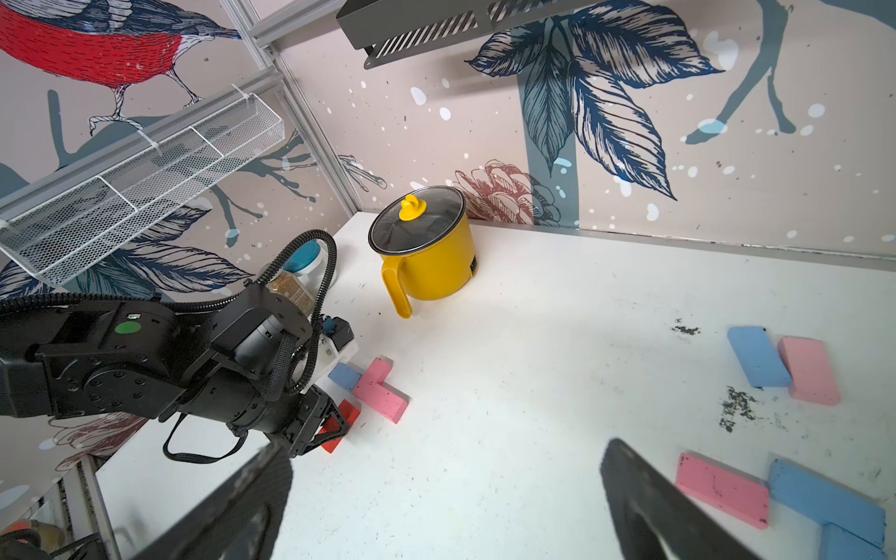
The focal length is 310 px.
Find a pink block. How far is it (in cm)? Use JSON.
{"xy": [707, 483], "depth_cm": 27.8}
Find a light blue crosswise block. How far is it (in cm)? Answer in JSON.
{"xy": [343, 376], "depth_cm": 49.2}
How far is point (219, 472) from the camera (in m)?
0.46
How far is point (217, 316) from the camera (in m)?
0.30
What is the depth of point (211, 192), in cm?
66.9
